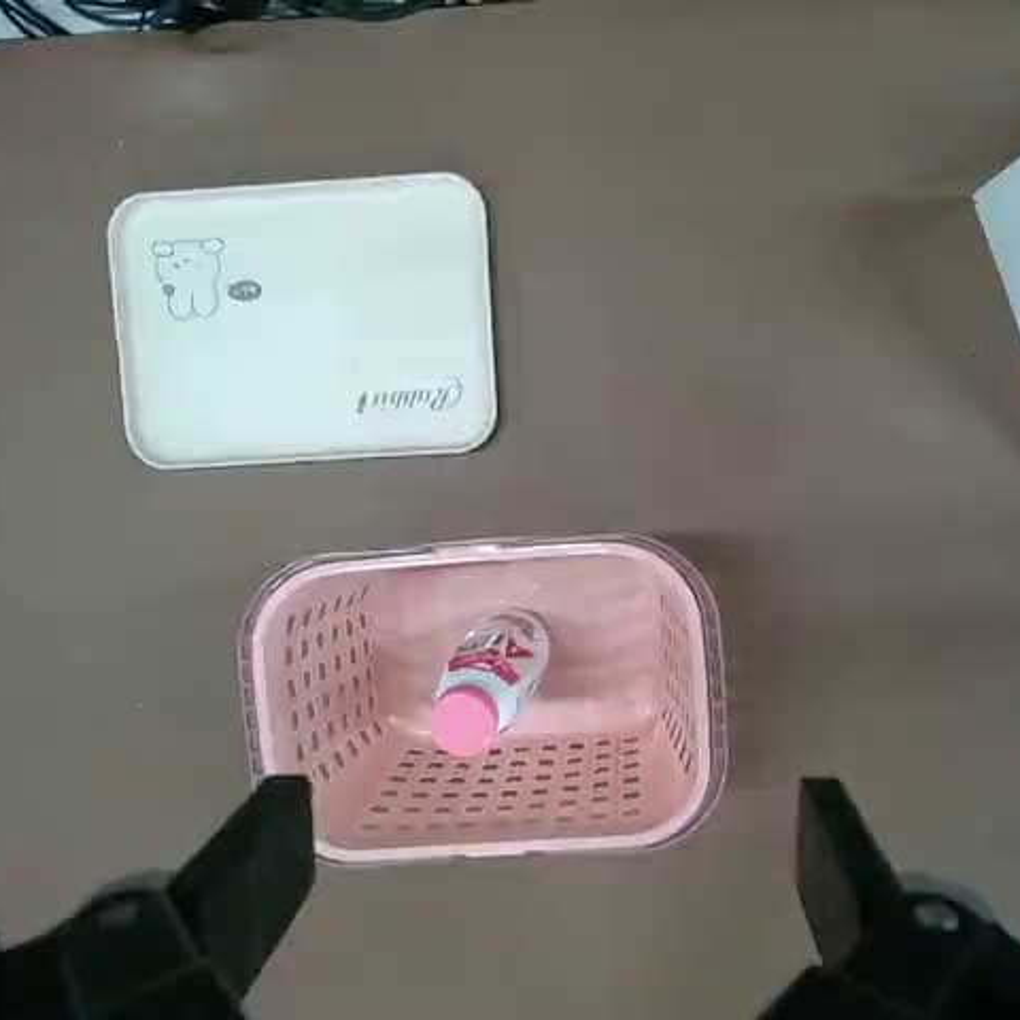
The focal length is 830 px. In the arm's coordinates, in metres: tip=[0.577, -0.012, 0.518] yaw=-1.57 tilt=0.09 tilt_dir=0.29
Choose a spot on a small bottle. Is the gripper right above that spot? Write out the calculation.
Small bottle: at (496, 670)
Where the gripper would land: (621, 555)
Offset right in the image ≈ -0.074 m
Offset up in the image ≈ -0.057 m
Image right, in the arm's axes = (cos(yaw), sin(yaw)) = (cos(-1.57), sin(-1.57)) = (0.001, -1.000)
Image up, in the arm's axes = (-sin(yaw), cos(yaw)) = (1.000, 0.001)
Move = offset right × image right + offset up × image up = -0.074 × (0.001, -1.000) + (-0.057) × (1.000, 0.001) = (-0.057, 0.074) m
New position = tip + move = (0.577, -0.012) + (-0.057, 0.074) = (0.520, 0.062) m
Distance to move = √((-0.057)² + 0.074²) = 0.093 m
Lined up (within 0.02 m)? 0.093 ≥ 0.02, so no
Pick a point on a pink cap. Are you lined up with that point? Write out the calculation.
Pink cap: at (466, 712)
Where the gripper would land: (621, 555)
Offset right in the image ≈ -0.084 m
Offset up in the image ≈ -0.073 m
Image right, in the arm's axes = (cos(yaw), sin(yaw)) = (cos(-1.57), sin(-1.57)) = (0.001, -1.000)
Image up, in the arm's axes = (-sin(yaw), cos(yaw)) = (1.000, 0.001)
Move = offset right × image right + offset up × image up = -0.084 × (0.001, -1.000) + (-0.073) × (1.000, 0.001) = (-0.073, 0.084) m
New position = tip + move = (0.577, -0.012) + (-0.073, 0.084) = (0.504, 0.072) m
Distance to move = √((-0.073)² + 0.084²) = 0.111 m
Lined up (within 0.02 m)? 0.111 ≥ 0.02, so no
